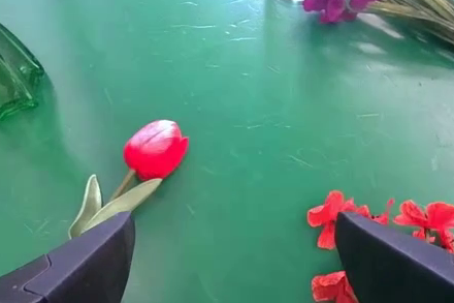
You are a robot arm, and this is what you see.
Operator: Along the approach direction, how far must the gripper still advance to reach the pink-red tulip seen at (156,149)?
Robot: 11.4 centimeters
Operator: Measure the sideways offset of the pink-red tulip seen at (156,149) from the jaws.
Robot: Left: 4.7 centimeters
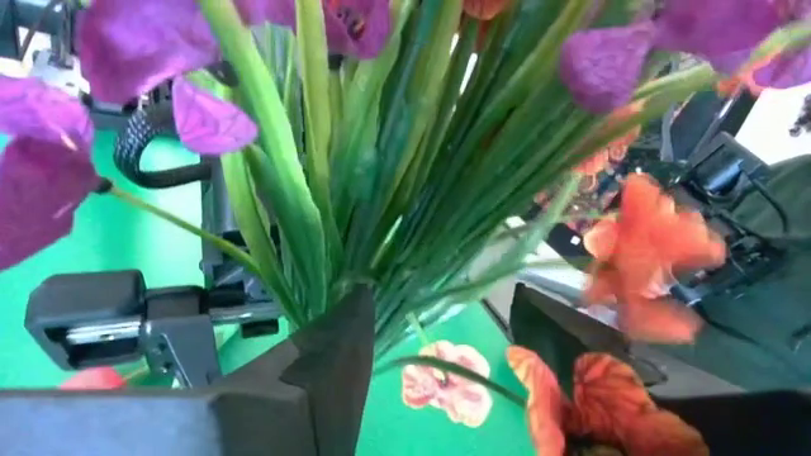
Operator: Along the approach direction, how far must the gripper still advance to reach the green stems seen at (379,165)?
Robot: 0.6 centimeters
Operator: Measure the sideways offset of the green stems seen at (379,165) from the jaws.
Robot: Left: 1.7 centimeters
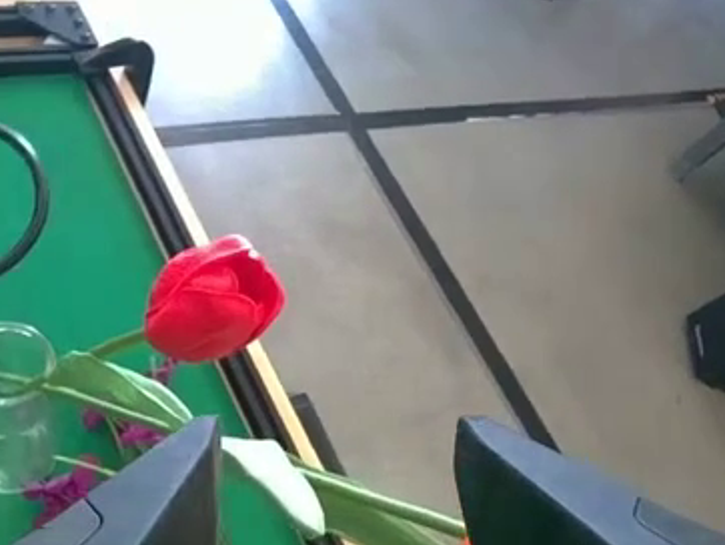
Operator: Along the approach direction, how far must the gripper still advance to reach the red tulip?
Robot: 7.4 centimeters
Operator: Measure the sideways offset of the red tulip from the jaws.
Robot: Left: 3.1 centimeters
